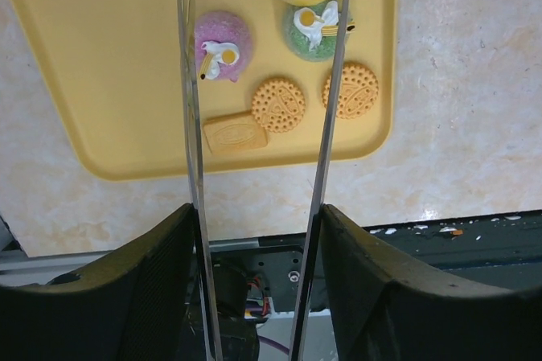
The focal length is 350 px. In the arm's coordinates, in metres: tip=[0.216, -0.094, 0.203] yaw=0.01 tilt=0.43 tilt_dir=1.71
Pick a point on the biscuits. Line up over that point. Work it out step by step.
Biscuits: pixel (278, 104)
Spot straight below the gripper: (269, 104)
Offset right in the image ≈ 0.008 m
Offset up in the image ≈ 0.001 m
Image right, in the arm's axes = (cos(yaw), sin(yaw)) = (cos(0.01), sin(0.01)) = (1.000, 0.010)
Image up, in the arm's axes = (-sin(yaw), cos(yaw)) = (-0.010, 1.000)
Move = offset right · image right + offset up · image up = 0.008 · (1.000, 0.010) + 0.001 · (-0.010, 1.000) = (0.008, 0.001) m
New position = tip + move = (0.216, -0.094) + (0.008, 0.001) = (0.224, -0.093) m
Distance to move = √(0.008² + 0.001²) = 0.008 m
Lined up before the move (within 0.02 m)? 0.008 < 0.02, so yes
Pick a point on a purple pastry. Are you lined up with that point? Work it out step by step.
Purple pastry: pixel (220, 35)
Spot straight below the gripper: (269, 104)
Offset right in the image ≈ -0.037 m
Offset up in the image ≈ 0.058 m
Image right, in the arm's axes = (cos(yaw), sin(yaw)) = (cos(0.01), sin(0.01)) = (1.000, 0.010)
Image up, in the arm's axes = (-sin(yaw), cos(yaw)) = (-0.010, 1.000)
Move = offset right · image right + offset up · image up = -0.037 · (1.000, 0.010) + 0.058 · (-0.010, 1.000) = (-0.038, 0.058) m
New position = tip + move = (0.216, -0.094) + (-0.038, 0.058) = (0.178, -0.036) m
Distance to move = √((-0.038)² + 0.058²) = 0.069 m
Lined up (within 0.02 m)? 0.069 ≥ 0.02, so no
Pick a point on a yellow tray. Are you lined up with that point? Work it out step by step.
Yellow tray: pixel (112, 96)
Spot straight below the gripper: (269, 104)
Offset right in the image ≈ -0.148 m
Offset up in the image ≈ 0.002 m
Image right, in the arm's axes = (cos(yaw), sin(yaw)) = (cos(0.01), sin(0.01)) = (1.000, 0.010)
Image up, in the arm's axes = (-sin(yaw), cos(yaw)) = (-0.010, 1.000)
Move = offset right · image right + offset up · image up = -0.148 · (1.000, 0.010) + 0.002 · (-0.010, 1.000) = (-0.148, 0.001) m
New position = tip + move = (0.216, -0.094) + (-0.148, 0.001) = (0.068, -0.093) m
Distance to move = √((-0.148)² + 0.001²) = 0.148 m
Lined up (within 0.02 m)? 0.148 ≥ 0.02, so no
